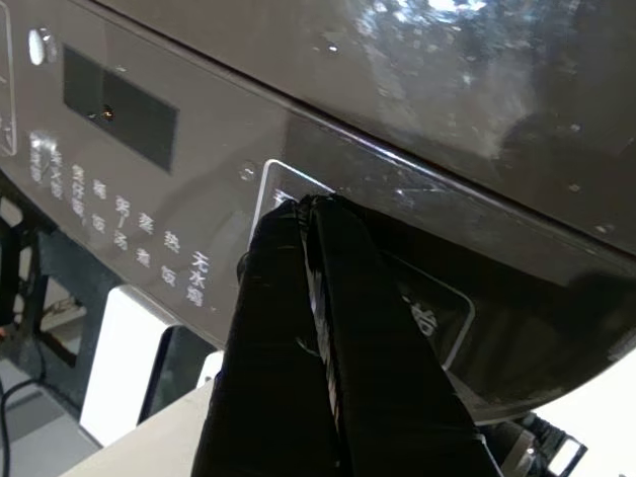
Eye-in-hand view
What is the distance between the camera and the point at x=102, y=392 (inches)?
Somewhere near 18.0 in.
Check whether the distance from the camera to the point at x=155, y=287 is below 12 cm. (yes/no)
No
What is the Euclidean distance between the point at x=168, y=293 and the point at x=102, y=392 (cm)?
Approximately 30.0 cm.
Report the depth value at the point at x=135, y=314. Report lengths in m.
Looks like 0.425 m.
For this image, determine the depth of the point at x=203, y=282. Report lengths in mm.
Somewhere near 180 mm.
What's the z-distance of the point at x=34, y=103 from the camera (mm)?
Approximately 202 mm.
